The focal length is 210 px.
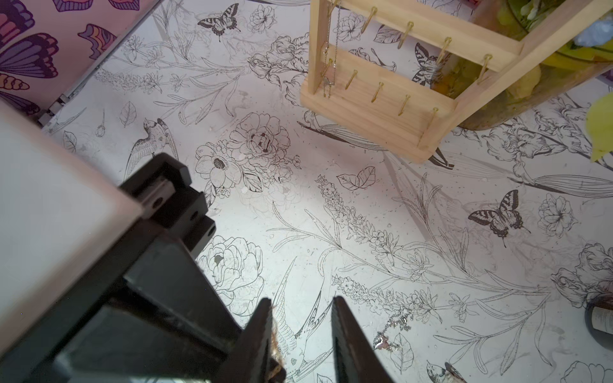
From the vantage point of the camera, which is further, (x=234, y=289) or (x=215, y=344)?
(x=234, y=289)

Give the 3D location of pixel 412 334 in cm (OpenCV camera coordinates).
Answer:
(16.8, 20.6, 32.3)

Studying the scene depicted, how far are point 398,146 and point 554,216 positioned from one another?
0.26 m

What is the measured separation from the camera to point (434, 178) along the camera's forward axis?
363mm

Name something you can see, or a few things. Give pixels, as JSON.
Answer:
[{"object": "silver chain", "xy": [395, 323]}]

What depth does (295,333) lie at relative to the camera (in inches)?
13.02

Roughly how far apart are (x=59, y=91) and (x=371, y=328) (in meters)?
0.77

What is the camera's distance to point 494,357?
1.025 ft

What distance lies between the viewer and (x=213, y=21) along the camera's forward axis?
17.34 inches

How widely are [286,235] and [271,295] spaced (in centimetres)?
9.0

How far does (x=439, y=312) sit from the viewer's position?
32.7 cm

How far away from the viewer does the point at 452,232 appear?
346 millimetres

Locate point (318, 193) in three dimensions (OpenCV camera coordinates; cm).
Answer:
(3.0, 0.9, 36.8)

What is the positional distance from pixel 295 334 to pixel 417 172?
1.030 ft

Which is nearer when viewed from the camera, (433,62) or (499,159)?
(499,159)

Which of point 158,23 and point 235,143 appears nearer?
point 235,143

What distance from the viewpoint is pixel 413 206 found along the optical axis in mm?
356

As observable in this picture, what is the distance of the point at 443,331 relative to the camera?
0.32 metres
